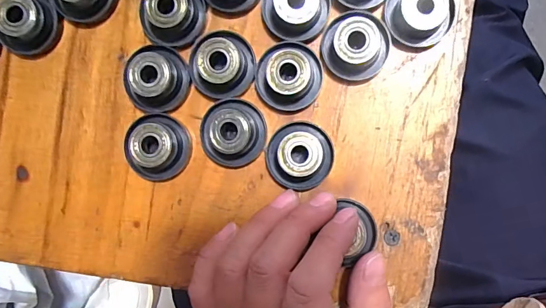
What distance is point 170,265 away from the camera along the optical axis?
20.4cm

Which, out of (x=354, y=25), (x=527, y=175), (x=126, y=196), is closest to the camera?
(x=354, y=25)

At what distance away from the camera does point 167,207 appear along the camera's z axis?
8.05 inches

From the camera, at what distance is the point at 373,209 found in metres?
0.193

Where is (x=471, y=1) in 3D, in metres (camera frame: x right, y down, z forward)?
(0.099, -0.075, 0.191)

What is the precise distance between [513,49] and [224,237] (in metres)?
0.398

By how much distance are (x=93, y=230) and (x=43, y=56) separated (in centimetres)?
9.4

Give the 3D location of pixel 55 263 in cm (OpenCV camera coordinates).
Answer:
(-11.4, 5.8, 21.1)

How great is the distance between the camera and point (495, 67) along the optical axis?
397mm

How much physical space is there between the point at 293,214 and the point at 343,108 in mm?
60

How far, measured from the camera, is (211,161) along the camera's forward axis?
20.2cm

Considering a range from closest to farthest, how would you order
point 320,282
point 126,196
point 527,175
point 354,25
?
point 320,282 < point 354,25 < point 126,196 < point 527,175

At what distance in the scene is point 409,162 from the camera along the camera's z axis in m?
0.192

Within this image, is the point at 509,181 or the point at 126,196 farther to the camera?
the point at 509,181

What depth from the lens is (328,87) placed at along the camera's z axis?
19.7cm

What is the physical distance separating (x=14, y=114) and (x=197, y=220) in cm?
11.1

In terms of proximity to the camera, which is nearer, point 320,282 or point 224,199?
point 320,282

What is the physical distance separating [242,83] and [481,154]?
27.4 centimetres

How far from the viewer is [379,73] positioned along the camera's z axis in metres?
0.194

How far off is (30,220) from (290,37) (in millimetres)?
165

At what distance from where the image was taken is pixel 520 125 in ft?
1.219

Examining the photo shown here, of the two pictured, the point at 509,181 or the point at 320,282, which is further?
the point at 509,181

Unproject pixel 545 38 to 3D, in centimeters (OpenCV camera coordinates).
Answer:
(47.3, -20.0, 65.9)
